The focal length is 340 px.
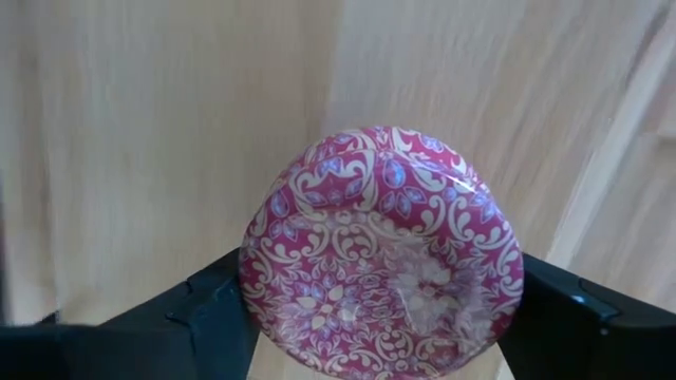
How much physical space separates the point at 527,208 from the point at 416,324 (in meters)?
0.107

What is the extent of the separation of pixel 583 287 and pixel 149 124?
14.4 centimetres

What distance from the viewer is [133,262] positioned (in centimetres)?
14.9

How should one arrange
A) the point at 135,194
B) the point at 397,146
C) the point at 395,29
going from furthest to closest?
the point at 135,194 → the point at 395,29 → the point at 397,146

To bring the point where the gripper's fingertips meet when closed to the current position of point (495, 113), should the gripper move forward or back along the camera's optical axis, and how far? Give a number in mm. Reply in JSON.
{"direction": "forward", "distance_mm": 29}

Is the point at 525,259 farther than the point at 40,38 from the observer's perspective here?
No

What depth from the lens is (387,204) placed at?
0.071 metres

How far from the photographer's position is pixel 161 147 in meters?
0.130

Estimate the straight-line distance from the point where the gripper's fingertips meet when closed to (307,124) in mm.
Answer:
49

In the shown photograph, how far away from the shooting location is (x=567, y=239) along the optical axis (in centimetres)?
16.2

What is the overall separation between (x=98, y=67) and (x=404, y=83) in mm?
111

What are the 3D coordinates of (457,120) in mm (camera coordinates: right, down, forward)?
(40, -25, 122)

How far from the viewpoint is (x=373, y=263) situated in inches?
3.03

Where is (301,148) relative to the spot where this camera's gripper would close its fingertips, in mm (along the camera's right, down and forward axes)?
(-26, -34, 13)

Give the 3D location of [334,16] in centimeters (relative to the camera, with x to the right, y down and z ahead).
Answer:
(-0.3, -5.6, 10.9)

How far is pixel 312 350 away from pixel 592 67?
0.154 meters

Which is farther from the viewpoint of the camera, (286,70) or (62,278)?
(62,278)

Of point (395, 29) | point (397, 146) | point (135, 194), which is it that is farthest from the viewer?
point (135, 194)

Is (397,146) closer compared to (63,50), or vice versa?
(397,146)

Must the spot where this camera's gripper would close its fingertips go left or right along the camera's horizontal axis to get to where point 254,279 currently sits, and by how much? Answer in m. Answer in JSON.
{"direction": "left", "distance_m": 0.031}

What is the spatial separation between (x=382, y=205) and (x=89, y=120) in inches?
4.99

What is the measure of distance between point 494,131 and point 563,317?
0.316 ft

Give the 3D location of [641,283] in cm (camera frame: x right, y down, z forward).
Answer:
(14.3, 4.5, 16.2)

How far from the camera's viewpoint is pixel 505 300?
0.075 meters

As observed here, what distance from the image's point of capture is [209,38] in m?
0.116

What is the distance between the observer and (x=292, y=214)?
7.4cm

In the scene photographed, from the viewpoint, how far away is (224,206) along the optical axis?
0.134 metres
